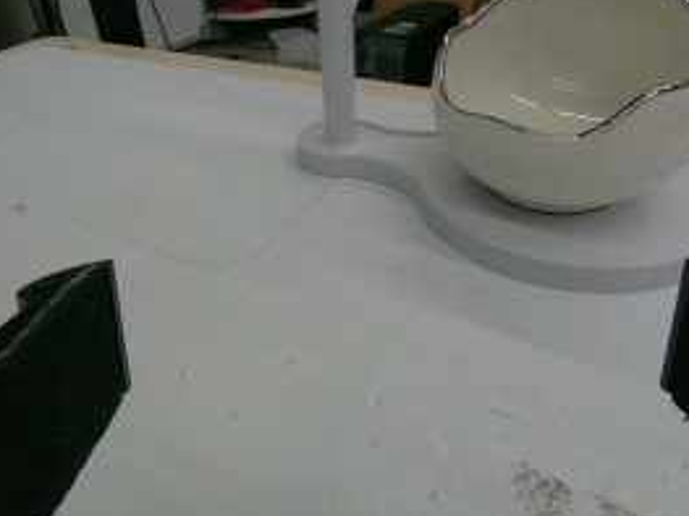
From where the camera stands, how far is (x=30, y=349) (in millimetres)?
66

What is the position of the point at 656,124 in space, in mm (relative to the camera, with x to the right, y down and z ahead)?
(132, -56, 242)

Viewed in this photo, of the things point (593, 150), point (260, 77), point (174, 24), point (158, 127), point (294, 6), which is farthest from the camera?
point (294, 6)

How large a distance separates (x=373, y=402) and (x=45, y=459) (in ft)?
0.545

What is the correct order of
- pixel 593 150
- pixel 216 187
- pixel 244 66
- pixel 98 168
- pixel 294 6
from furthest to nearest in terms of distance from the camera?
pixel 294 6, pixel 244 66, pixel 98 168, pixel 216 187, pixel 593 150

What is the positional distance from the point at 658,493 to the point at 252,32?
10.206 feet

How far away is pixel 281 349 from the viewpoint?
0.812 feet

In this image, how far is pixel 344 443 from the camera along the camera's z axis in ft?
0.684

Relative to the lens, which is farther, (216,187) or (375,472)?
(216,187)

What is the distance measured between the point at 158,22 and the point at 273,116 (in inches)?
93.13

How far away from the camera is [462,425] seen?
0.704ft

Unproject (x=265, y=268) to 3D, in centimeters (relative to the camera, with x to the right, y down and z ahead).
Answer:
(-4.1, 0.5, 29.3)

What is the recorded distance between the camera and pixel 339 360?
24.2 centimetres

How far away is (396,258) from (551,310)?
0.079 metres

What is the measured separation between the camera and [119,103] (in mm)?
486

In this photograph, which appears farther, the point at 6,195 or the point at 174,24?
the point at 174,24

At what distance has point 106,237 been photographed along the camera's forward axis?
32.1cm

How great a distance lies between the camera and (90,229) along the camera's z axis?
0.328m

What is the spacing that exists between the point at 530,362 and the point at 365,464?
0.084m

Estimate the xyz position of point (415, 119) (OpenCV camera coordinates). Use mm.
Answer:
(52, -103, 425)

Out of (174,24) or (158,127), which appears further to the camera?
(174,24)

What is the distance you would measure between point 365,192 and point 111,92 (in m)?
0.294

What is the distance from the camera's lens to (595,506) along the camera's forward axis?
0.188 metres
